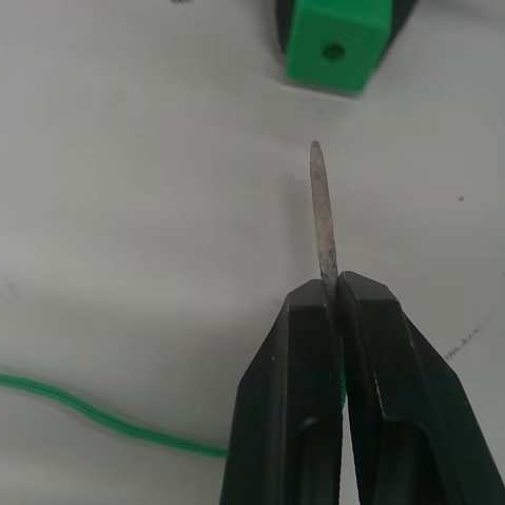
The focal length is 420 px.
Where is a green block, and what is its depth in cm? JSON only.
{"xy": [338, 39], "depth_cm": 12.0}
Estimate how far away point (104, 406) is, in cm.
10.0
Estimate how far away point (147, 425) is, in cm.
9.9
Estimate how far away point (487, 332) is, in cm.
12.2
